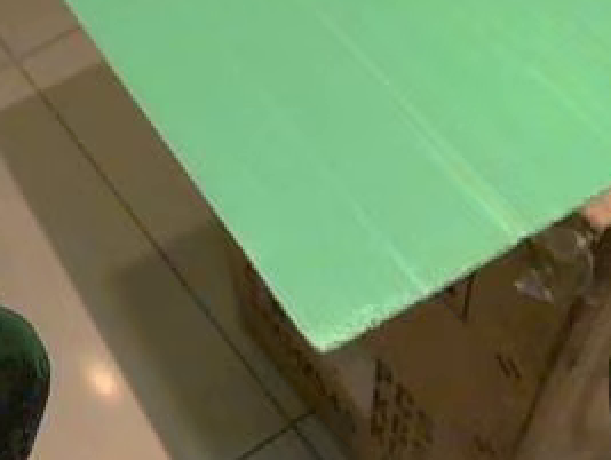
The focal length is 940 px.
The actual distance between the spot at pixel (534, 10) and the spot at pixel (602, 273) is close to 0.098 m.
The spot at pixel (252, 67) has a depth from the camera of 0.335 m.
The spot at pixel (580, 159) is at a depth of 0.304 m.
